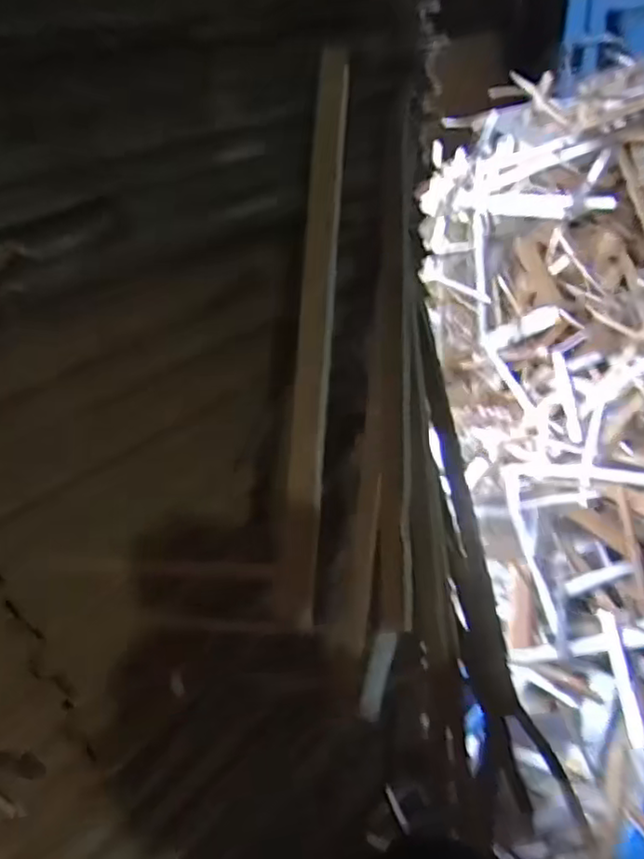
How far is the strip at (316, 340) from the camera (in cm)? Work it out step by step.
Edge pixels: (331, 48), (290, 627)
Physical span ≈ 34.1 cm
Span in the image = √((331 - 290)² + (627 - 48)²) = 580 px
Focal length ≈ 660 px
Distance = focal length × physical span / span in the image = 660 × 34.1 / 580 = 38.8 cm
